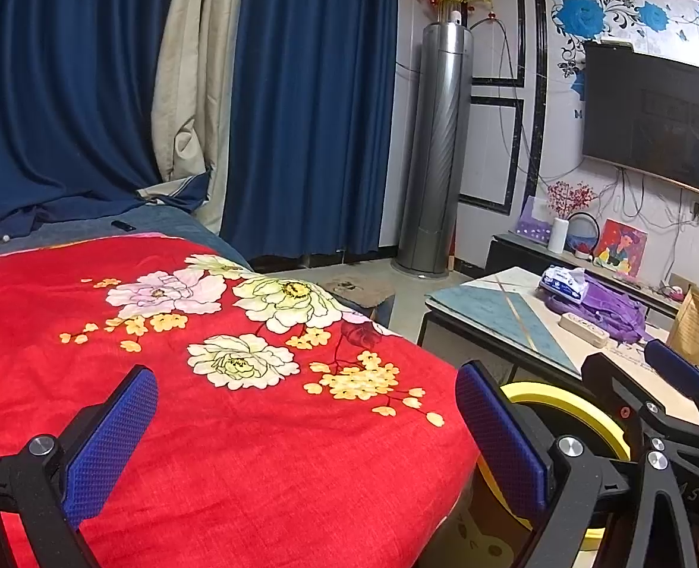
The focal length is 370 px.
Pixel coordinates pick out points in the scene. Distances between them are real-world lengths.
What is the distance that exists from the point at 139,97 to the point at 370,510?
1764 millimetres

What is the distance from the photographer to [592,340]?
32.53 inches

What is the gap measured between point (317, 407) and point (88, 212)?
1418 mm

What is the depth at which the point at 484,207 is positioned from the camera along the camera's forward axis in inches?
96.54

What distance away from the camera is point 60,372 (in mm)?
253

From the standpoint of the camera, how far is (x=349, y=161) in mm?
2227

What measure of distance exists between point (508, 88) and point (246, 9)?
5.741 ft

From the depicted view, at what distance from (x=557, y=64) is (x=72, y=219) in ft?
9.229

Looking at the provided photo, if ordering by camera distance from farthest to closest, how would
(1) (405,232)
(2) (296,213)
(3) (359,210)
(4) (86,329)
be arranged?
1. (1) (405,232)
2. (3) (359,210)
3. (2) (296,213)
4. (4) (86,329)

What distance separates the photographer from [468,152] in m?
2.417

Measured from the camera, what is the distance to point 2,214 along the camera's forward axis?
2.939 ft

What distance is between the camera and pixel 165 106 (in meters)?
1.335

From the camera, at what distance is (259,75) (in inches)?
64.29

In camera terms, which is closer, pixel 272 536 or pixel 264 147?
pixel 272 536

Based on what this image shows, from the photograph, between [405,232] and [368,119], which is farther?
[405,232]

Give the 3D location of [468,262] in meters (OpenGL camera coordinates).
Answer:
(0.891, 0.152, -2.646)

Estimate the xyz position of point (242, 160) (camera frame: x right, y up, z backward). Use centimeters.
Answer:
(-55.2, 65.1, -178.4)
